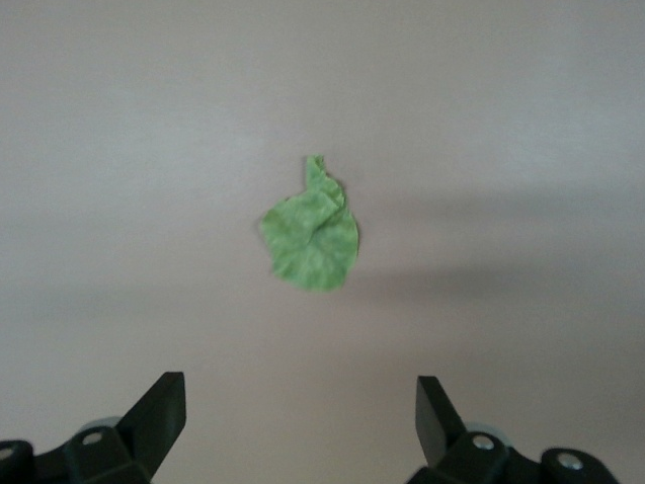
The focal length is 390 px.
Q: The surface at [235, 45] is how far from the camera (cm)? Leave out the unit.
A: 39.8
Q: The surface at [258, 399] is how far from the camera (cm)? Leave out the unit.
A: 45.3
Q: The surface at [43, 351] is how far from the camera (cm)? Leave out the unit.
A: 45.0
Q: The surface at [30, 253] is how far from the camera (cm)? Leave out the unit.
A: 43.3
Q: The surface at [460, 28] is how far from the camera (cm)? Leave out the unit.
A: 39.2
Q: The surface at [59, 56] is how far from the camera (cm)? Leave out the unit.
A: 40.3
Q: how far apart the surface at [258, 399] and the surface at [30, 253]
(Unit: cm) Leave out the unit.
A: 30.2
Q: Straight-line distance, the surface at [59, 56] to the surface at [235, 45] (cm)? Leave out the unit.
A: 18.1
